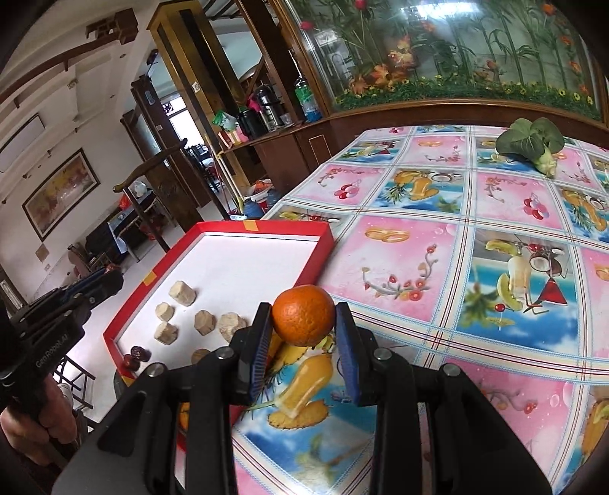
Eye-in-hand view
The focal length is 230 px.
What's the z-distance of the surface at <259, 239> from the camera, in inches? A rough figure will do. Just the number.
13
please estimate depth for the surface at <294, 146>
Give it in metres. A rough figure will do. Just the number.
1.41
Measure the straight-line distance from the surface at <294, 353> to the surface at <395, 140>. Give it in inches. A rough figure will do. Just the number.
19
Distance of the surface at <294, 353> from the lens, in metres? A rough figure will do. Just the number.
0.19
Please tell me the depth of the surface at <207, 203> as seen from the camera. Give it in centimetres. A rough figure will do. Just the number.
354
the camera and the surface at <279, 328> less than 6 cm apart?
no
